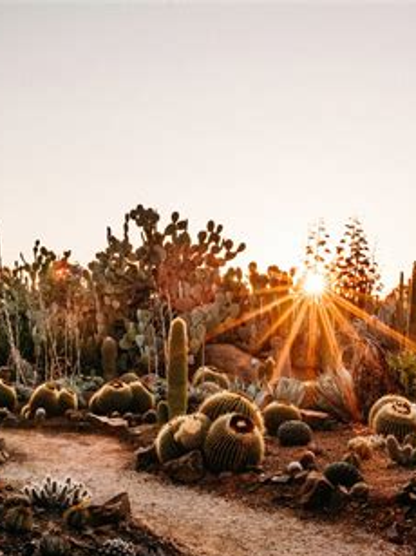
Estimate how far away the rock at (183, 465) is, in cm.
646.9
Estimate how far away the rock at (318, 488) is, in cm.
559.4
